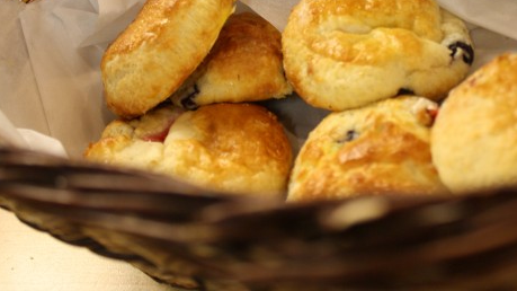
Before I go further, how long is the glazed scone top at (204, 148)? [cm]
7.9

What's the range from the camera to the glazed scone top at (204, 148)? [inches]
16.4

